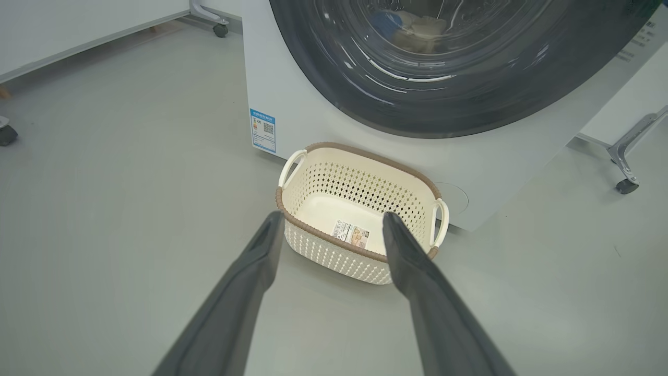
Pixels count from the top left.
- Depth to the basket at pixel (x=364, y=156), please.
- The depth is 55.0 cm.
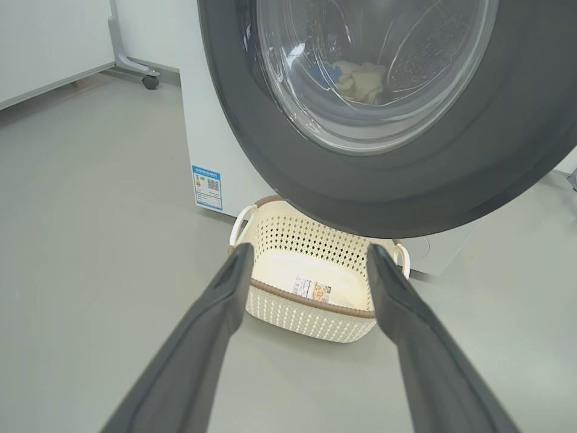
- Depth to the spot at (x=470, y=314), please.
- The depth is 60.5 cm.
